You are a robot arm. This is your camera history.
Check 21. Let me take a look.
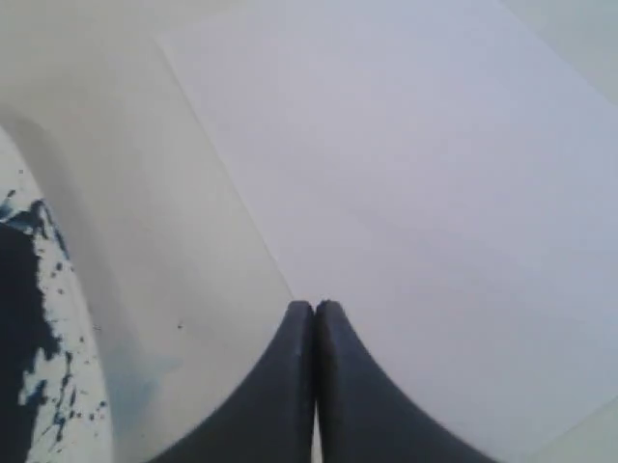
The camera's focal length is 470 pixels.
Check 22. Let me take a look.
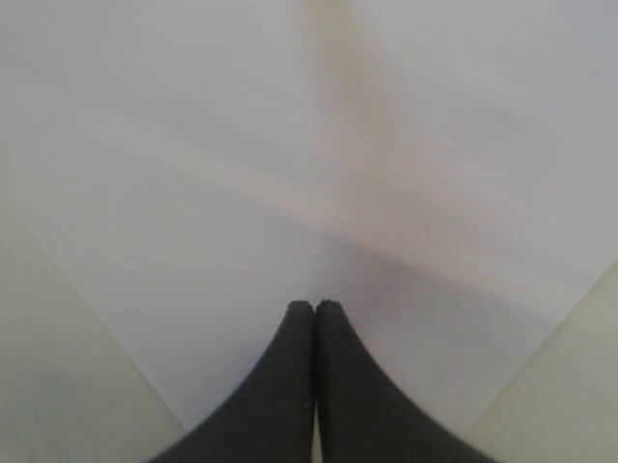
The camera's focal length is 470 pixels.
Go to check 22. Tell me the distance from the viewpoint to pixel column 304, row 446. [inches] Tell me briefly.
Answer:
The camera is 2.4 inches from pixel column 304, row 446.
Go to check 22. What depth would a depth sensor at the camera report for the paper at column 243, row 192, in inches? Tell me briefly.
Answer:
Somewhere near 5.7 inches.
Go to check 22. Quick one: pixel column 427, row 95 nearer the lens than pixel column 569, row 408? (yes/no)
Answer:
no
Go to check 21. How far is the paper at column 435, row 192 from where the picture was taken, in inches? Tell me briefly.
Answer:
It's roughly 9.8 inches from the lens.
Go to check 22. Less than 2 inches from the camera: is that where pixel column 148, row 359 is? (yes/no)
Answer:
no
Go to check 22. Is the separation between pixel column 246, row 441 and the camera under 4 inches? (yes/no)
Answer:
yes
